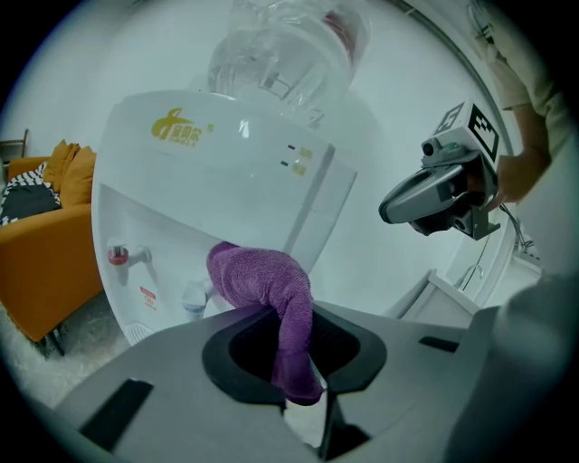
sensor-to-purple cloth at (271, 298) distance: 4 in.
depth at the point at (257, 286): 4 in.
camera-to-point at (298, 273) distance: 4 in.
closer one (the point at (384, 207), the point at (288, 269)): The point at (288, 269).
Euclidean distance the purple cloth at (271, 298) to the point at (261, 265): 1 in.
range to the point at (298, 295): 3 in.
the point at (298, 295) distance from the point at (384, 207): 5 in.
